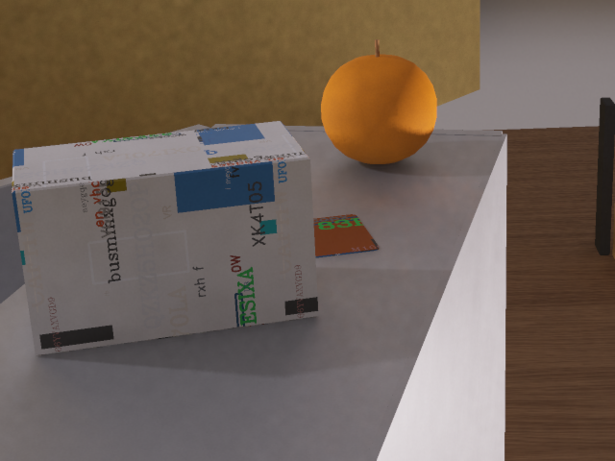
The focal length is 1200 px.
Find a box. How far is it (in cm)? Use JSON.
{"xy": [164, 235], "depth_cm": 50.3}
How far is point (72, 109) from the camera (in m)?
4.07
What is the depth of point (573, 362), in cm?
322.0
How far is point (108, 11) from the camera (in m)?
4.11
